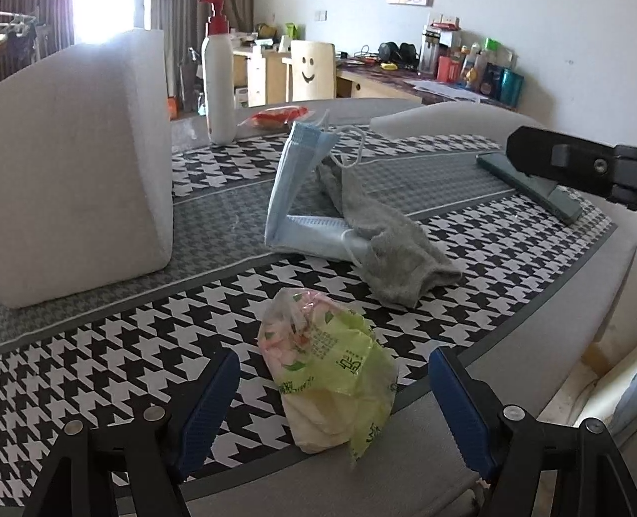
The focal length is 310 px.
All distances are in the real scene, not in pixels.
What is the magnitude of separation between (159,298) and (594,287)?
37.4 centimetres

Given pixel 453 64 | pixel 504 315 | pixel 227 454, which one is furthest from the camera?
pixel 453 64

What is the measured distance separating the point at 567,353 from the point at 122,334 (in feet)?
0.985

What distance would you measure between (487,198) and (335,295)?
0.754ft

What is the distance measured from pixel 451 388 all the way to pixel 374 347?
43 mm

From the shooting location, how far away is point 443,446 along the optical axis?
0.122 m

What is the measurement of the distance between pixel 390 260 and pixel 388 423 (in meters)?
0.099

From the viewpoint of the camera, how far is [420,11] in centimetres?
110.6

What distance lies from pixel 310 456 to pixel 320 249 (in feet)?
0.439

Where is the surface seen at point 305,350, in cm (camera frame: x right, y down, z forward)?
(-0.6, 4.2, 13.7)

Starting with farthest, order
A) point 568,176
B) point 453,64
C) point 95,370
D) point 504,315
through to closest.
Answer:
1. point 453,64
2. point 504,315
3. point 95,370
4. point 568,176

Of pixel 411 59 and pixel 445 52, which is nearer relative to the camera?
pixel 445 52

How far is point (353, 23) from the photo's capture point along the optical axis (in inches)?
60.68

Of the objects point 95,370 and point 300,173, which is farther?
point 300,173

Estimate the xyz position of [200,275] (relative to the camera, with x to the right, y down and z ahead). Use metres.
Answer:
(-0.081, 0.011, 0.200)

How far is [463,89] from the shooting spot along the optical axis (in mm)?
956

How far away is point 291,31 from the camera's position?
2071 millimetres

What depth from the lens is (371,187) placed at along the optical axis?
297 millimetres

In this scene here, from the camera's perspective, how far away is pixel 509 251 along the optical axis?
0.777 ft

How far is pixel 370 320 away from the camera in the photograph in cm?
17.9

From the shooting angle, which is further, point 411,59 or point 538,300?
point 411,59

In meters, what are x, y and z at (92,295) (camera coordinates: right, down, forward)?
(-0.165, 0.025, 0.179)

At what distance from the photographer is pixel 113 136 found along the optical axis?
0.423 feet
